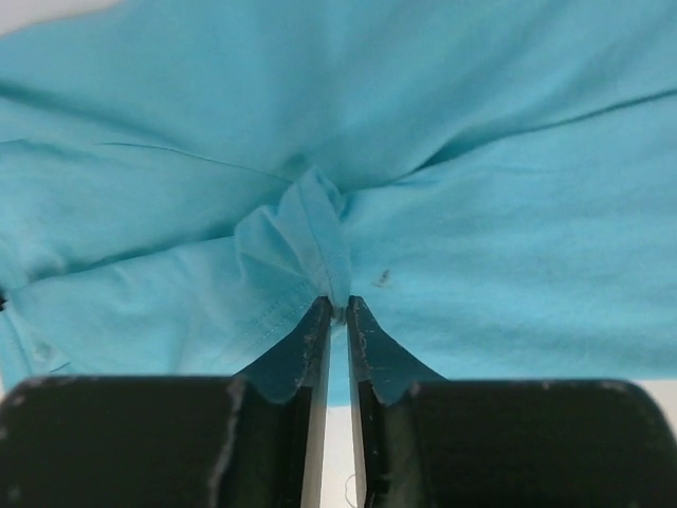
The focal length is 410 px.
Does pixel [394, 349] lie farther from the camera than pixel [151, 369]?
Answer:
No.
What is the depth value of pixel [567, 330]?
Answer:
17.2 cm.
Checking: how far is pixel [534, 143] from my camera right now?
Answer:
14.5 cm.
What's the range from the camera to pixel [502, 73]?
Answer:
13.9 cm.
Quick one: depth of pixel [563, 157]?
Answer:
14.7 cm.
